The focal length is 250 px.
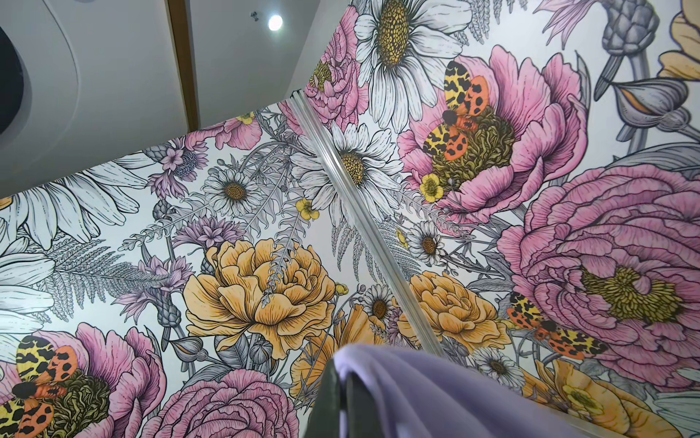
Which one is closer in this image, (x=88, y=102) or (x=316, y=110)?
(x=316, y=110)

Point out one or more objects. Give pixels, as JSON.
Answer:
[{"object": "cloth", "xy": [436, 394]}]

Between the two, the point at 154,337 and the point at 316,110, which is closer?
the point at 154,337

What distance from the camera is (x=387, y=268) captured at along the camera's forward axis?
0.77 m

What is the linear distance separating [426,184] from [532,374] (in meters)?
0.49

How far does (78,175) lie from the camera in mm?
476

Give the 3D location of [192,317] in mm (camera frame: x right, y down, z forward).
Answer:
(-324, 170, 529)

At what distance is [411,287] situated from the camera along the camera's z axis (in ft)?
2.53

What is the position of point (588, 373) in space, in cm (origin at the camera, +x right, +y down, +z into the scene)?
(47.3, 25.2, 47.1)

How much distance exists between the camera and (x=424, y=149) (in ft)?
1.68

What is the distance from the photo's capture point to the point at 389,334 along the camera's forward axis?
2.480 feet

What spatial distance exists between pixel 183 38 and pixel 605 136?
6.830ft

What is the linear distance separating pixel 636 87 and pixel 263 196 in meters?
0.65

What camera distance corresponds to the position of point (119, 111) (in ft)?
5.54

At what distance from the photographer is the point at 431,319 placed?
2.539 ft

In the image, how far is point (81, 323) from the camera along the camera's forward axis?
0.45m

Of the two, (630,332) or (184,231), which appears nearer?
(630,332)

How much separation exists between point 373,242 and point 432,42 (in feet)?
1.58
